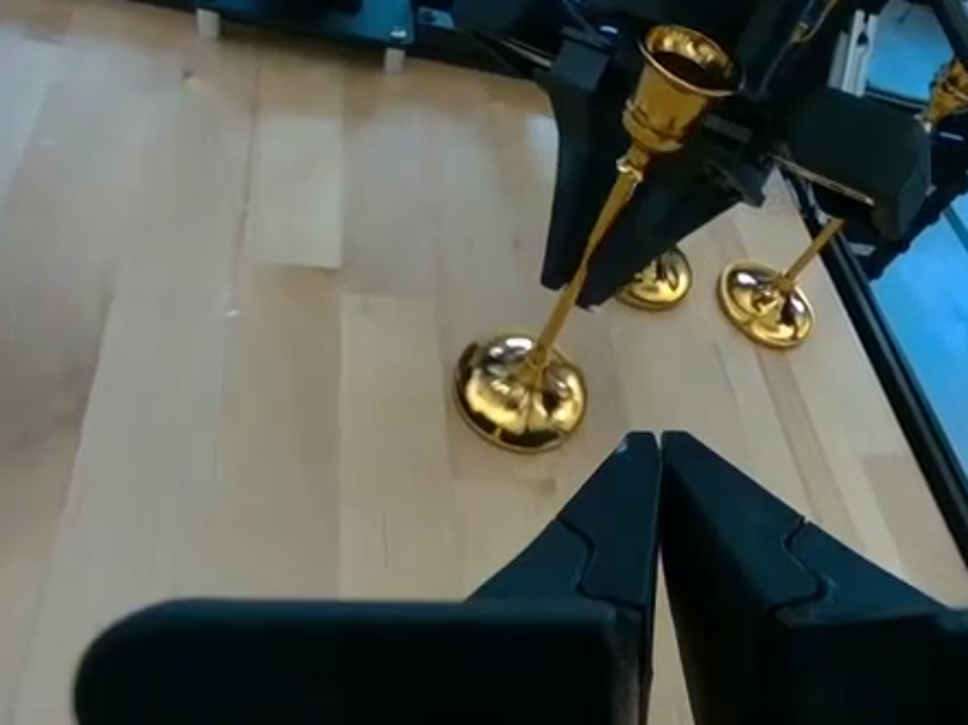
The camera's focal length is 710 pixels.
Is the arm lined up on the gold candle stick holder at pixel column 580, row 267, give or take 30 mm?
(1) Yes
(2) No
1

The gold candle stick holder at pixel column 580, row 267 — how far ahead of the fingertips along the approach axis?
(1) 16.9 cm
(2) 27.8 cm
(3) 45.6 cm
1

